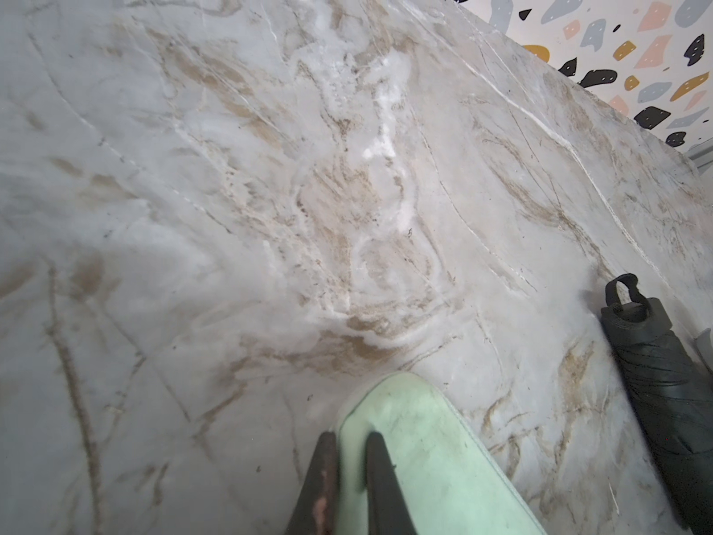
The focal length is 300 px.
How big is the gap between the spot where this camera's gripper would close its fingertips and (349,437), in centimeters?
0.6

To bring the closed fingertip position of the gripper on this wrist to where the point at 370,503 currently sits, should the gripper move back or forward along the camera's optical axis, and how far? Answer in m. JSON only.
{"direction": "back", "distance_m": 0.028}

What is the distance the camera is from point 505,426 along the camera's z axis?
16.3 cm

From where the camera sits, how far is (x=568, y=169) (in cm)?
30.1

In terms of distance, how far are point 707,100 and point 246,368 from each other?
2.297ft

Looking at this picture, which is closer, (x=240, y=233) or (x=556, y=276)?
(x=240, y=233)

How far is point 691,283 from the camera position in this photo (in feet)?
1.186

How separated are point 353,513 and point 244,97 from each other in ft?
0.558

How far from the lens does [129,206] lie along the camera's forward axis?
115mm

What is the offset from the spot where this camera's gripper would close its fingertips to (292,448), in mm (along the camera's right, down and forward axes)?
(-24, 12, 20)

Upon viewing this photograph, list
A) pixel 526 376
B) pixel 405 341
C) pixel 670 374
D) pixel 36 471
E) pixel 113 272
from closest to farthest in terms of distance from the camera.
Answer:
1. pixel 36 471
2. pixel 113 272
3. pixel 405 341
4. pixel 526 376
5. pixel 670 374

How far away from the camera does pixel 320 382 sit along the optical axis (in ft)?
0.413

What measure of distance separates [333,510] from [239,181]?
0.124m

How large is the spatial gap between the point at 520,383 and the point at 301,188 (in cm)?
16.5

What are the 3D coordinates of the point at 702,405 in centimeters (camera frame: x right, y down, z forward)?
(23.5, 8.7, 20.1)

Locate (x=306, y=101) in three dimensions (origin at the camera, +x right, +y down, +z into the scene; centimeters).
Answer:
(-2.8, -8.7, 17.2)

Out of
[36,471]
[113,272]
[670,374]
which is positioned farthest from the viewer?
[670,374]

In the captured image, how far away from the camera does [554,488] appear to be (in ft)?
0.542

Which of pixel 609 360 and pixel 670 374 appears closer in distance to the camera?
pixel 670 374

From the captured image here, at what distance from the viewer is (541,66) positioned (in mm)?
351

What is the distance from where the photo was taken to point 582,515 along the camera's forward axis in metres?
0.168

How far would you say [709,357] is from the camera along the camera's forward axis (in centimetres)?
30.3

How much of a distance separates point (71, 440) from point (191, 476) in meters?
0.036

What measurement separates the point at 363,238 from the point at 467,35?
24.9 cm

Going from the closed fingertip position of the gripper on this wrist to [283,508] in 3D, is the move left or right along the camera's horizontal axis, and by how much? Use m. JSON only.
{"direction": "left", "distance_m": 0.026}

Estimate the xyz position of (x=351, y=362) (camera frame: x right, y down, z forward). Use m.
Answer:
(-0.002, 0.041, 0.135)

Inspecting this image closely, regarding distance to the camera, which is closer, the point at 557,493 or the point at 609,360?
the point at 557,493
